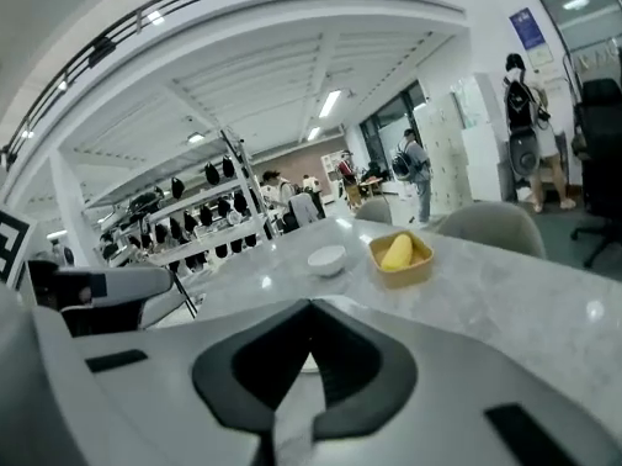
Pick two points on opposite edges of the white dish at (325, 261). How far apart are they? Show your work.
Actual span ≈ 9.1 cm
Edge pixels: (308, 261), (344, 261)
Span in pixels = 344 - 308 = 36 px
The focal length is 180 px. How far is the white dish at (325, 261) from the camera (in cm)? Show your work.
Depth = focal length · actual span / span in pixels = 180 · 9.1 / 36 = 45.5 cm
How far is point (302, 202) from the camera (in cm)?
204.0
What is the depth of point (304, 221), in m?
2.011
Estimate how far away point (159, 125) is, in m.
2.243
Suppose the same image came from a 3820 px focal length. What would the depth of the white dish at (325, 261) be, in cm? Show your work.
Depth = focal length · actual span / span in pixels = 3820 · 9.1 / 36 = 965.6 cm
